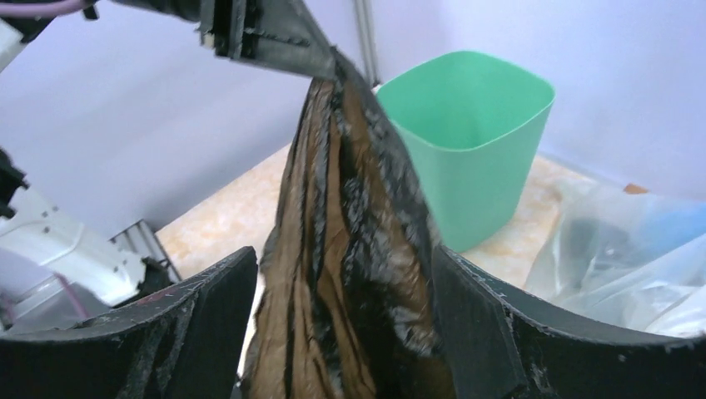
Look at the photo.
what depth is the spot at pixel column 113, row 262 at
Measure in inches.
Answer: Its depth is about 19.2 inches.
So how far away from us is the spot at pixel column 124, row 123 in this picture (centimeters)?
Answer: Its depth is about 70.5 centimeters.
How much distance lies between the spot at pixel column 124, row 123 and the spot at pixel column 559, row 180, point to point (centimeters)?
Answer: Around 86.1 centimeters.
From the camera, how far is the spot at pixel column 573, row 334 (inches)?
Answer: Depth: 2.4 inches.
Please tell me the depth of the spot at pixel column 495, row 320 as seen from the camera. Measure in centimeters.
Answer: About 8.4 centimeters.
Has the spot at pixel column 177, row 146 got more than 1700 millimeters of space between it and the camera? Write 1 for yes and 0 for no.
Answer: 0
